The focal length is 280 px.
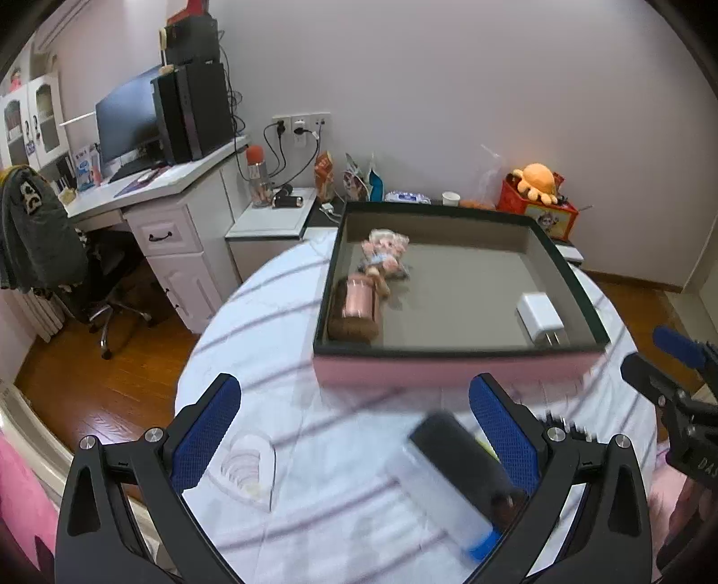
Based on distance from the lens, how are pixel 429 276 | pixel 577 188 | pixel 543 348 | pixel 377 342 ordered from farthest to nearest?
1. pixel 577 188
2. pixel 429 276
3. pixel 377 342
4. pixel 543 348

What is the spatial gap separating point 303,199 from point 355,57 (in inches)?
25.47

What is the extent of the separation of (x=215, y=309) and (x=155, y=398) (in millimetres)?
501

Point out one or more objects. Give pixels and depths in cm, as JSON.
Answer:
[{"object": "roller", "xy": [462, 481], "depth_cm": 15.4}]

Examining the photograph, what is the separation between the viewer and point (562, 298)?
0.264 meters

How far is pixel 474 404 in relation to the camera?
103 millimetres

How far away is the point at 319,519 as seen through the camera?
0.485 feet

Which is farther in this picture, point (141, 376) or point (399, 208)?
point (141, 376)

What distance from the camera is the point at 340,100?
908mm

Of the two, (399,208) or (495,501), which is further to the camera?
(399,208)

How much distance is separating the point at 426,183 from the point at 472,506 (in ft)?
3.899

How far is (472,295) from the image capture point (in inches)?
11.90

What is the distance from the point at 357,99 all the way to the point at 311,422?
1.120 meters

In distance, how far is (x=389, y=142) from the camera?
1.012 meters

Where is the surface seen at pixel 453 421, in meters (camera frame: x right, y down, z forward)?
(0.076, 0.095, 0.183)

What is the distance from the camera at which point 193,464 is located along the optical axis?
6.5cm

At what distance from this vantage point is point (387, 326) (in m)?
0.275

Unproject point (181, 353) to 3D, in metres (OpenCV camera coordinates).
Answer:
(-0.785, 0.267, 1.082)
